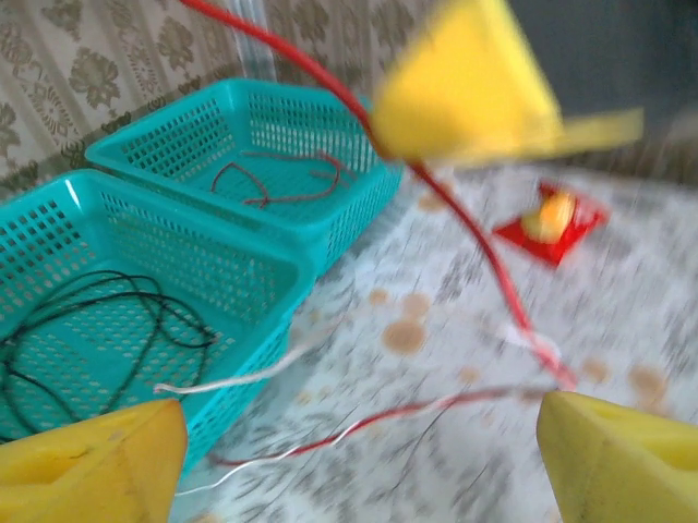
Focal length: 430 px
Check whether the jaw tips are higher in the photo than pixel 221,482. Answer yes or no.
Yes

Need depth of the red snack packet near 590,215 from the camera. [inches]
17.5 inches

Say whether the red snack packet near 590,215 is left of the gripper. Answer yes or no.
No

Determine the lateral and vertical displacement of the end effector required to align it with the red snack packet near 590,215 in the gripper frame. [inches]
Right: 9.8 inches / down: 3.1 inches

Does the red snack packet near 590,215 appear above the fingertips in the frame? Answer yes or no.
Yes

